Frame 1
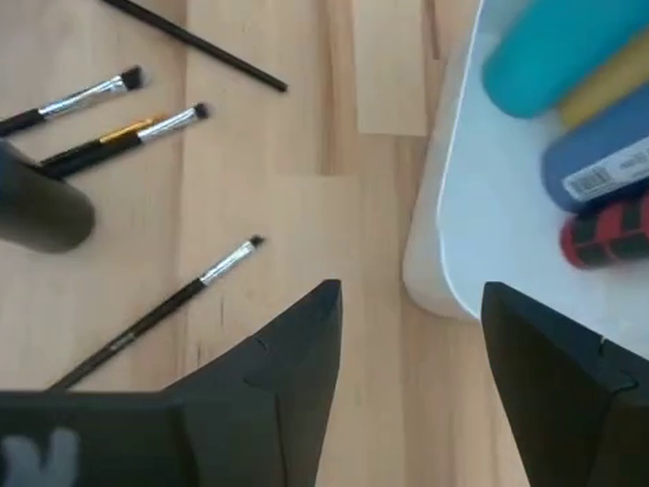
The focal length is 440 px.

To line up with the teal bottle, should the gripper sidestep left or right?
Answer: right
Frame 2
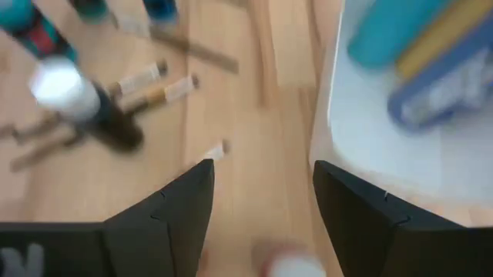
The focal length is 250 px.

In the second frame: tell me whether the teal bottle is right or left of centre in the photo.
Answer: right
